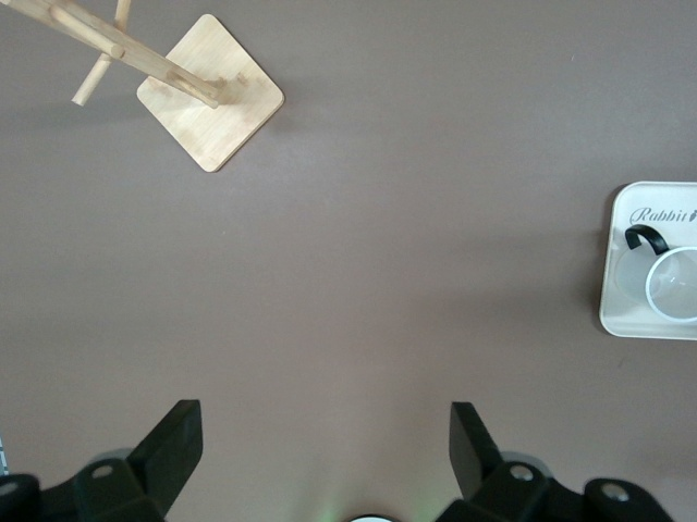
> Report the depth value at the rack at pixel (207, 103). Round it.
0.57 meters
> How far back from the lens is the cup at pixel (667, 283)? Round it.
0.60 meters
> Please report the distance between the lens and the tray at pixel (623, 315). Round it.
0.60 meters
